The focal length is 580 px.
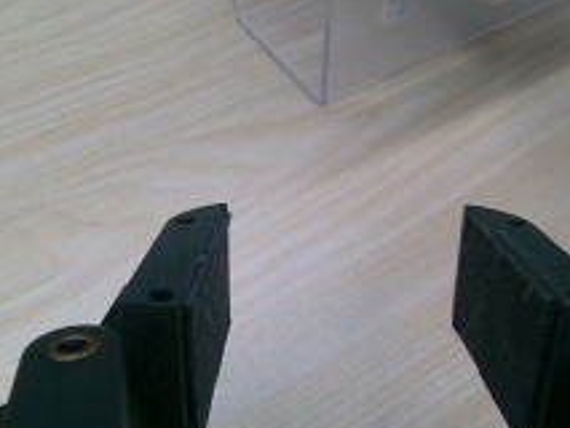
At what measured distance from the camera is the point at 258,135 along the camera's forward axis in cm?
21.4

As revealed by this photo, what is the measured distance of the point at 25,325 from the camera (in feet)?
0.545

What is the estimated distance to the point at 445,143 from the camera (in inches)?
8.40

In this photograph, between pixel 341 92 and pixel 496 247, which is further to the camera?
pixel 341 92

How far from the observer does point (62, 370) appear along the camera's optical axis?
0.069m

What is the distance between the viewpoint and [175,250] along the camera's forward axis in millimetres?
93

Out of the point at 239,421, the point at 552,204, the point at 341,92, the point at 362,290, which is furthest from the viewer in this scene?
the point at 341,92

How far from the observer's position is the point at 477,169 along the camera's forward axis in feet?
0.675

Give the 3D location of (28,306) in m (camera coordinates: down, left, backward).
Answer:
(0.027, 0.075, -0.170)

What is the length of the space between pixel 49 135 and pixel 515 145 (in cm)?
16.9

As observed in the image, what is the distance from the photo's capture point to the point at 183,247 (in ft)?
0.308

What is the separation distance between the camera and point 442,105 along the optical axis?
0.740 ft

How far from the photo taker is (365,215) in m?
0.192

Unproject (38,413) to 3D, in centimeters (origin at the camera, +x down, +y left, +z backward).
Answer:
(2.1, 2.6, -6.2)

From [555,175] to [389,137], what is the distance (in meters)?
0.061

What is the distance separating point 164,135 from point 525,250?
15.2 centimetres

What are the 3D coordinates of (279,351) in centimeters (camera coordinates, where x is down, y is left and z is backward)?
(3.9, 0.1, -16.2)

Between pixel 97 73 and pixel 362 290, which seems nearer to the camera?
pixel 362 290

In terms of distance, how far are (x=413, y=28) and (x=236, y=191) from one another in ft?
0.298

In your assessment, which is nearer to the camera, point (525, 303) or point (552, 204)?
point (525, 303)

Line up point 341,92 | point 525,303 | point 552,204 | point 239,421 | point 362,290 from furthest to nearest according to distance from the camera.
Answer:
point 341,92
point 552,204
point 362,290
point 239,421
point 525,303

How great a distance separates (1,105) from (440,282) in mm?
171

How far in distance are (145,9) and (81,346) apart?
0.216 metres
